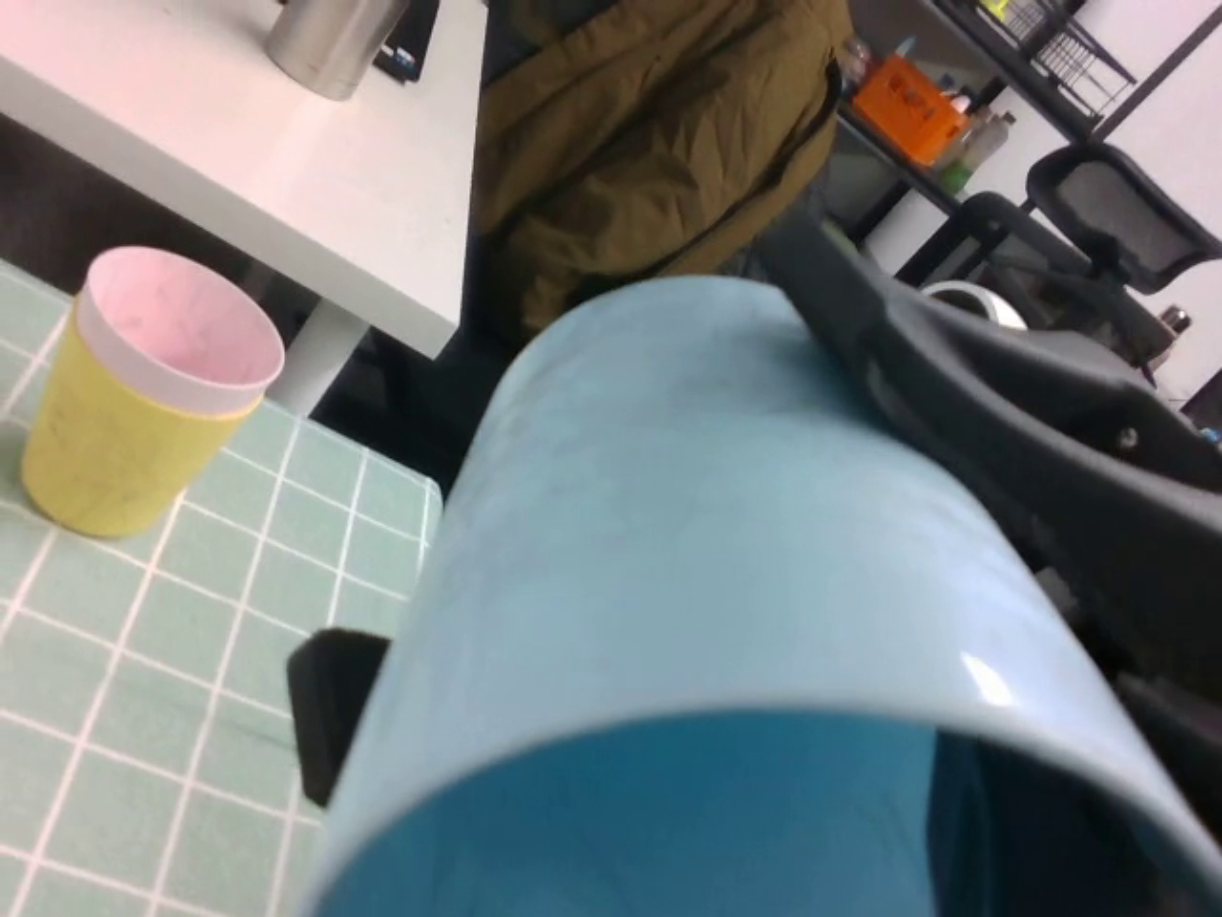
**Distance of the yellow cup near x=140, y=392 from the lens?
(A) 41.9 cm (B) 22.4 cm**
A

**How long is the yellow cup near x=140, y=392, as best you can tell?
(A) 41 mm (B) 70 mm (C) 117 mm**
C

